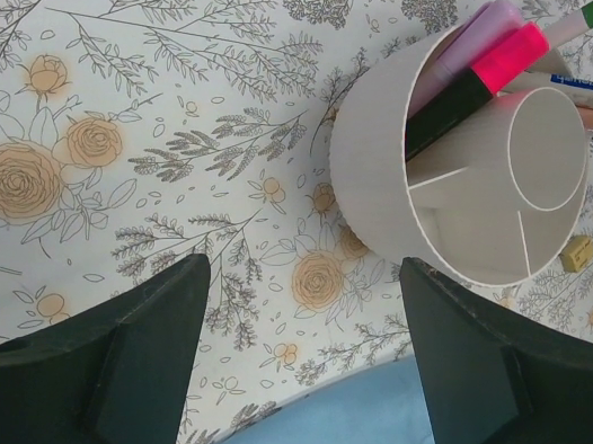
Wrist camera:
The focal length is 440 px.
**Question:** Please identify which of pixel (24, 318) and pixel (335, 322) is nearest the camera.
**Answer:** pixel (24, 318)

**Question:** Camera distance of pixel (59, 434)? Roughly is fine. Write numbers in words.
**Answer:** six centimetres

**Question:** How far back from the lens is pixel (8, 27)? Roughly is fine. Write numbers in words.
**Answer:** twenty-two centimetres

